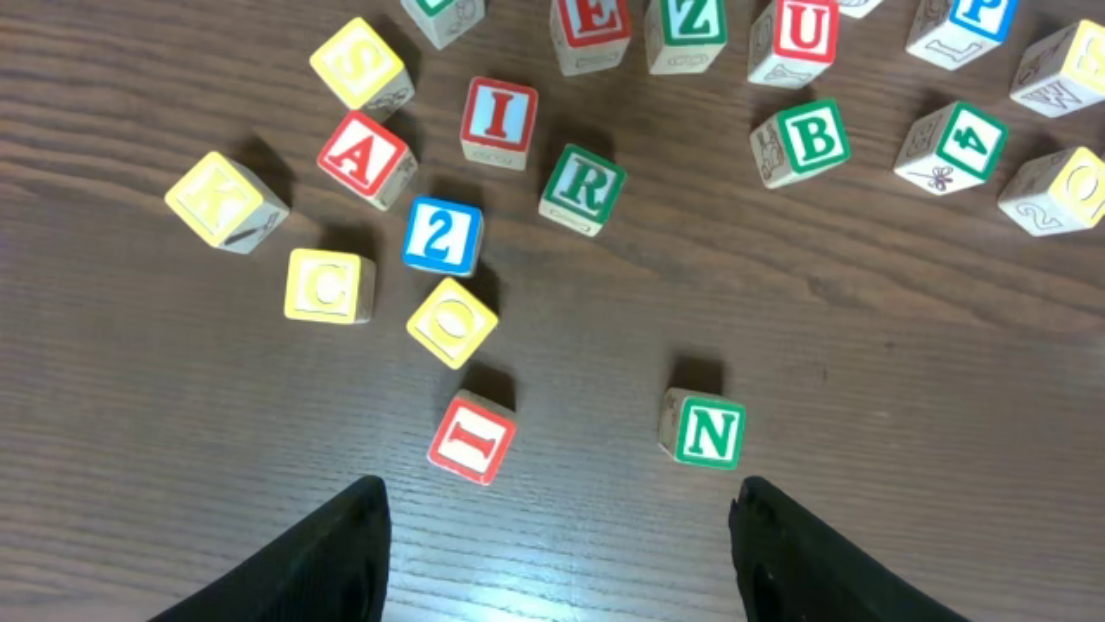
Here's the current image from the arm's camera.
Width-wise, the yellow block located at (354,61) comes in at 30 mm.
